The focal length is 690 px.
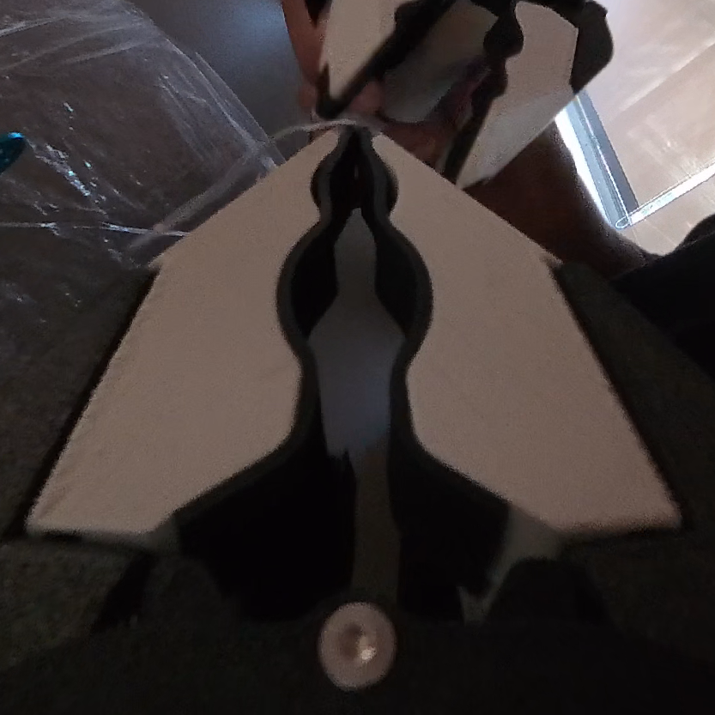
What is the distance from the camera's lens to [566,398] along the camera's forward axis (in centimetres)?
7.9

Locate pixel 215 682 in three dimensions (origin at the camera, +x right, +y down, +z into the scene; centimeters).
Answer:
(-1.0, 2.2, 5.6)

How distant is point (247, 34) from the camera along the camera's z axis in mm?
362

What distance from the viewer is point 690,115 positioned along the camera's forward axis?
2754mm

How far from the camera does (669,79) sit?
2963 mm

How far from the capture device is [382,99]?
9.00 inches

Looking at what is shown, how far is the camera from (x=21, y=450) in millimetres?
75

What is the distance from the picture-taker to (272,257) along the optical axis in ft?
0.315

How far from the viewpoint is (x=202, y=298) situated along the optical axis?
0.297ft

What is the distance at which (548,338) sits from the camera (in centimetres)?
8.5
